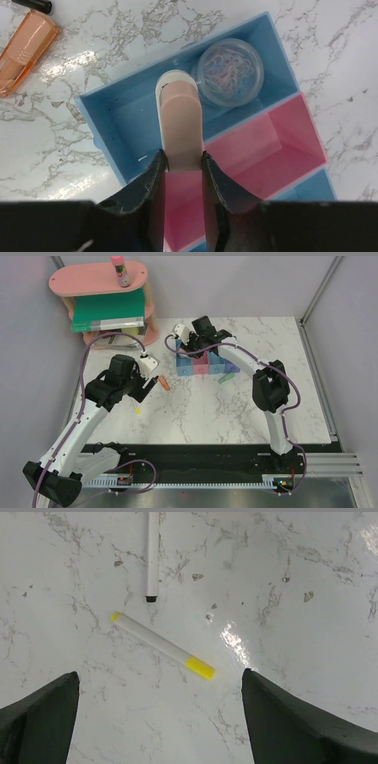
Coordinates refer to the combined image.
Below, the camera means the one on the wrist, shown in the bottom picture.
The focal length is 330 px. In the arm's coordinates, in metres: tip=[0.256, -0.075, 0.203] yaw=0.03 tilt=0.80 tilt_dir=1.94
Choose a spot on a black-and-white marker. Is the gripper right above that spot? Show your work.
Black-and-white marker: pixel (152, 537)
Going straight down, the gripper lands at: (224, 628)
Gap right in the picture ≈ -0.069 m
Gap up in the picture ≈ 0.089 m
Picture right, in the arm's axes = (cos(yaw), sin(yaw)) = (cos(0.03), sin(0.03)) = (1.000, 0.030)
Picture up, in the arm's axes = (-sin(yaw), cos(yaw)) = (-0.030, 1.000)
Move = gap right × picture right + gap up × picture up = -0.069 × (1.000, 0.030) + 0.089 × (-0.030, 1.000) = (-0.072, 0.087) m
New position = tip + move = (0.256, -0.075) + (-0.072, 0.087) = (0.184, 0.012) m
Distance to move = √((-0.072)² + 0.087²) = 0.113 m
Lined up (within 0.02 m)? 0.113 ≥ 0.02, so no
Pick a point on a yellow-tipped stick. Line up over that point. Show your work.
Yellow-tipped stick: pixel (162, 645)
Going straight down, the gripper lands at: (224, 628)
Gap right in the picture ≈ -0.063 m
Gap up in the picture ≈ -0.020 m
Picture right, in the arm's axes = (cos(yaw), sin(yaw)) = (cos(0.03), sin(0.03)) = (1.000, 0.030)
Picture up, in the arm's axes = (-sin(yaw), cos(yaw)) = (-0.030, 1.000)
Move = gap right × picture right + gap up × picture up = -0.063 × (1.000, 0.030) + (-0.020) × (-0.030, 1.000) = (-0.062, -0.022) m
New position = tip + move = (0.256, -0.075) + (-0.062, -0.022) = (0.194, -0.097) m
Distance to move = √((-0.062)² + (-0.022)²) = 0.066 m
Lined up already (within 0.02 m)? 0.066 ≥ 0.02, so no
